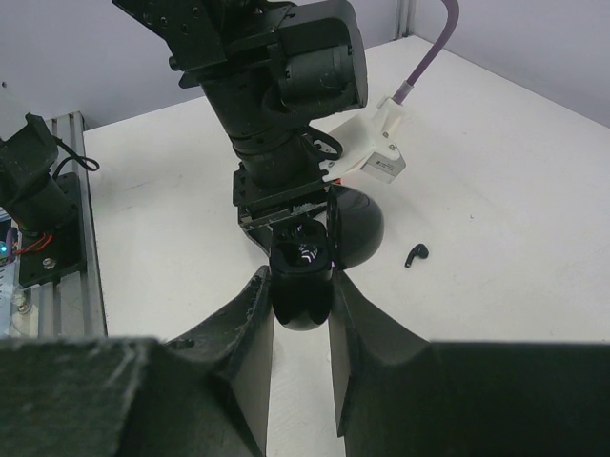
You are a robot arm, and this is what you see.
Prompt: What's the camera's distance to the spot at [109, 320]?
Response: 37.6 centimetres

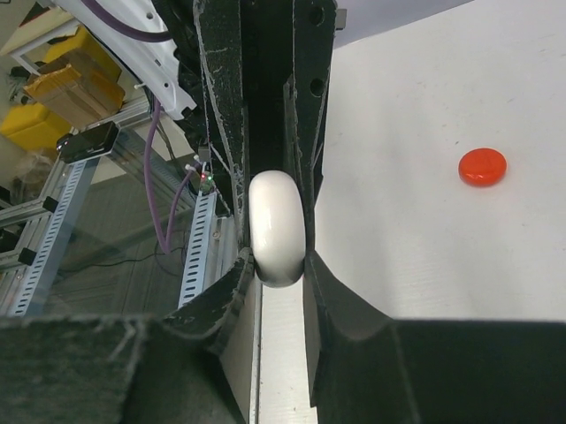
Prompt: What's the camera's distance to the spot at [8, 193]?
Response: 215.6 centimetres

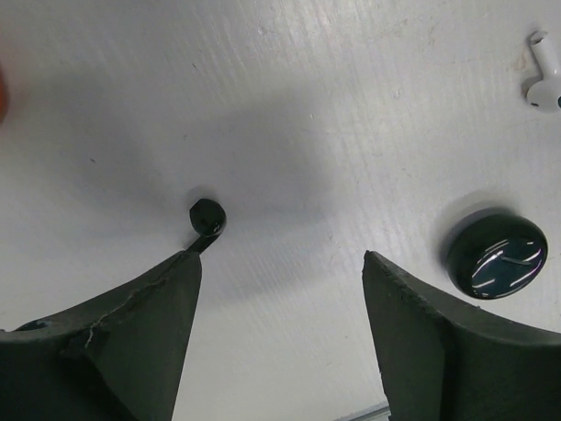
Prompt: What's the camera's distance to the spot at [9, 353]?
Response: 4.7 centimetres

